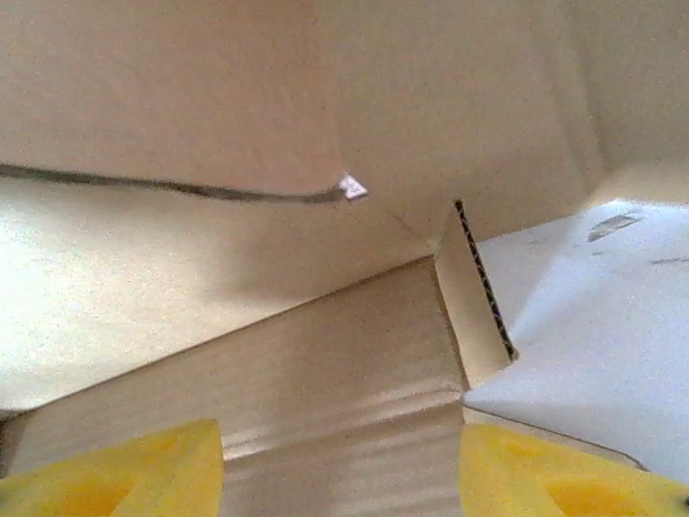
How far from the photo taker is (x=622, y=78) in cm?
10.3

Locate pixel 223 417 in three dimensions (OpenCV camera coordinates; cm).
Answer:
(-5.0, 6.6, 21.0)

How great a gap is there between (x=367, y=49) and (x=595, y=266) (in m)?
0.11

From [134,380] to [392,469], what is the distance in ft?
0.45

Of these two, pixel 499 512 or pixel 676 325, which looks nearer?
pixel 499 512

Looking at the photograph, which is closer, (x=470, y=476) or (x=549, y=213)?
(x=470, y=476)

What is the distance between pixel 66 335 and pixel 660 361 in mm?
195

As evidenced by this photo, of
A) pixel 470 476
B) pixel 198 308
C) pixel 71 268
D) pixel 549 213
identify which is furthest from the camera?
pixel 198 308

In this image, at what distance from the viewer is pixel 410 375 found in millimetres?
175

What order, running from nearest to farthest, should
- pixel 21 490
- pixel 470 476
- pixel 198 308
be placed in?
pixel 21 490, pixel 470 476, pixel 198 308

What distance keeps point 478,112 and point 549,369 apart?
0.09 m

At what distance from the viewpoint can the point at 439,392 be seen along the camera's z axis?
169 millimetres

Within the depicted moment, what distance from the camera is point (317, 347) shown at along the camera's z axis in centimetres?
19.6

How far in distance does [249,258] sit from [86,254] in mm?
45

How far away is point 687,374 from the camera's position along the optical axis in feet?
0.45

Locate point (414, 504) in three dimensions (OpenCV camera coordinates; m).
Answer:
(0.022, 0.079, 0.164)

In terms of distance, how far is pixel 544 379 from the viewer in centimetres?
15.4

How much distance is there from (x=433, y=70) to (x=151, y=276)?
0.336 feet

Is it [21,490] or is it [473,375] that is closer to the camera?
[21,490]

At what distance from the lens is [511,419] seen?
0.16 metres

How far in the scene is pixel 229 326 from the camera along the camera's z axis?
208mm

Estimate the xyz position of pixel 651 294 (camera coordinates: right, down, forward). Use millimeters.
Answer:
(88, 10, 145)

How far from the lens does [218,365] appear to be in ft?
0.72
